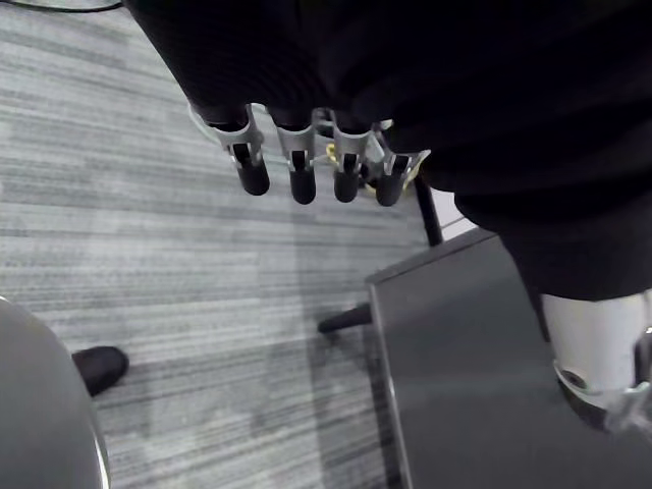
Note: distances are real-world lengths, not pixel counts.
1. How far off is the point at (203, 247) from the point at (556, 460)?
Around 61.1 centimeters
2. How far off is the point at (192, 338) from the point at (411, 325)?
Around 39.5 centimeters
3. How far off is the point at (357, 132) from the point at (179, 303)?
Around 54.5 centimeters
4. What distance is the point at (179, 303) from the camera at?
Around 56.5 centimeters
